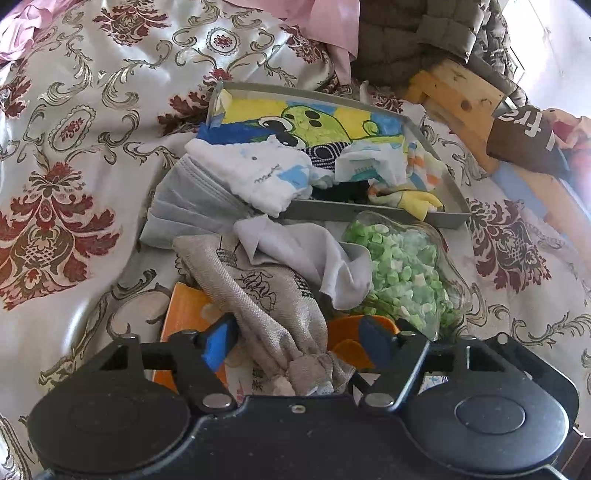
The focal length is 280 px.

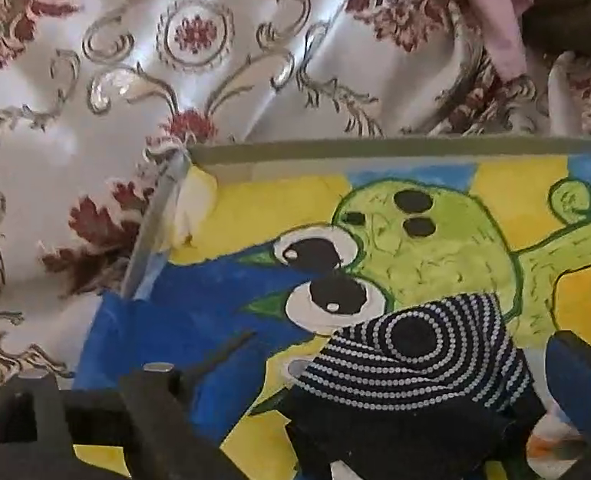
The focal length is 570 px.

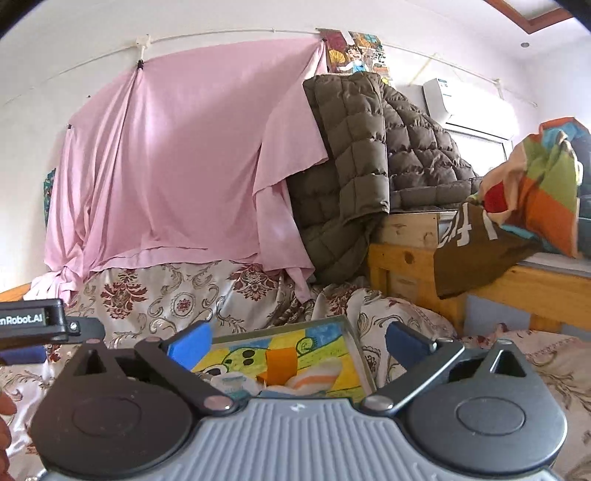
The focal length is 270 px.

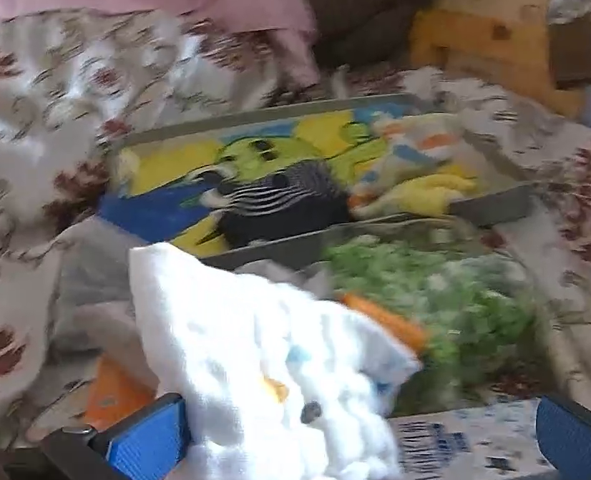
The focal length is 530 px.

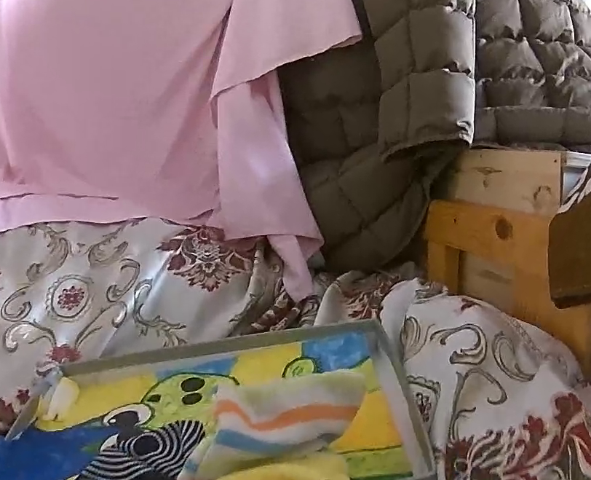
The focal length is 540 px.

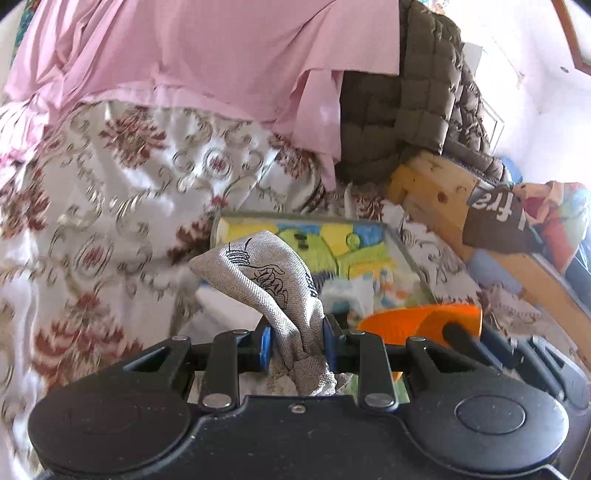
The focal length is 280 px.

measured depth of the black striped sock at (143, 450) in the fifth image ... 38 cm
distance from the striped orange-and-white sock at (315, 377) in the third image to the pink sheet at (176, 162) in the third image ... 96 cm
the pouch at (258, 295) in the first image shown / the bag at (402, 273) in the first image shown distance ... 13 cm
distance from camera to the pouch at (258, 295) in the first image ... 15 cm
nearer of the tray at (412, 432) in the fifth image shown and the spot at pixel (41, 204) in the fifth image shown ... the tray at (412, 432) in the fifth image shown
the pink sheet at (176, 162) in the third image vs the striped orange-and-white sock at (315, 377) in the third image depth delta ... 64 cm
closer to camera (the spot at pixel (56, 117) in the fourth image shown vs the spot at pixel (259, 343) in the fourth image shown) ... the spot at pixel (259, 343) in the fourth image shown
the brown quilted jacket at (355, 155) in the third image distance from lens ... 61 cm
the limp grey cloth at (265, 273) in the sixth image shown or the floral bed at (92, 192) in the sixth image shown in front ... the limp grey cloth
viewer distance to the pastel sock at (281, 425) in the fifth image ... 33 cm
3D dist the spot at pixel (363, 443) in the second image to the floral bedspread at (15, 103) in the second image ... 34 cm
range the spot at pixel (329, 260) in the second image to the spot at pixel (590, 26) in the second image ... 41 cm
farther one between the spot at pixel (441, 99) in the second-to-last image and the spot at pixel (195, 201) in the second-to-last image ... the spot at pixel (195, 201) in the second-to-last image
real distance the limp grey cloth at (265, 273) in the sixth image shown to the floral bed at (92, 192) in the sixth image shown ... 42 cm
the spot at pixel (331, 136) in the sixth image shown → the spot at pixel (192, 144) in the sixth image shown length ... 36 cm
